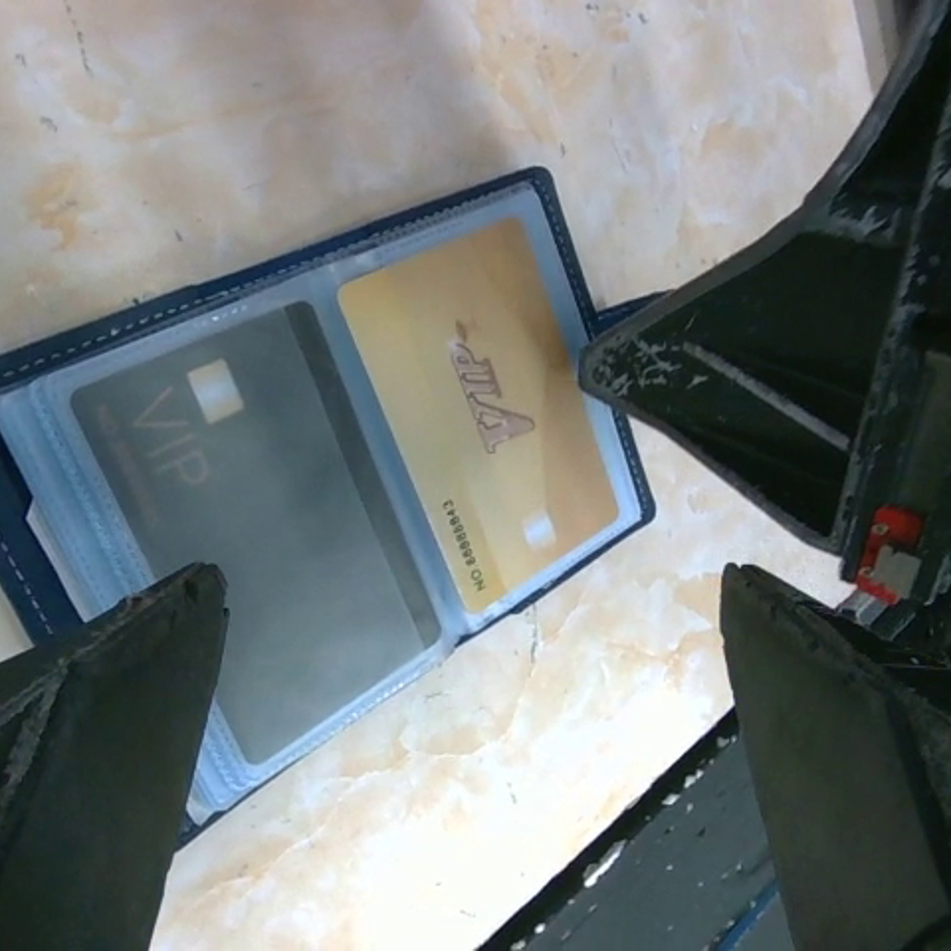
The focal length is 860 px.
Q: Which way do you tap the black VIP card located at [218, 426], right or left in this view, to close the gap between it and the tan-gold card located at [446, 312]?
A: right
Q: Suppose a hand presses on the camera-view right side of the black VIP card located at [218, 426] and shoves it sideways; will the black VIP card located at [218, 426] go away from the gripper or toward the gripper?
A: away from the gripper
